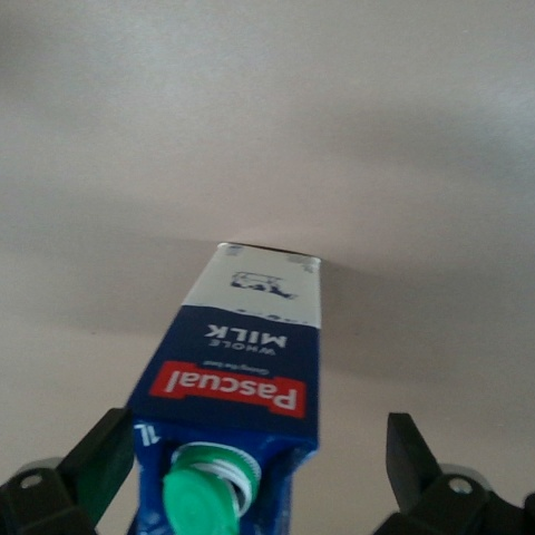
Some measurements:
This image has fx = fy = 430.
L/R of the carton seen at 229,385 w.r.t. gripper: left
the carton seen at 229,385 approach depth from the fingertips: 0.6 centimeters
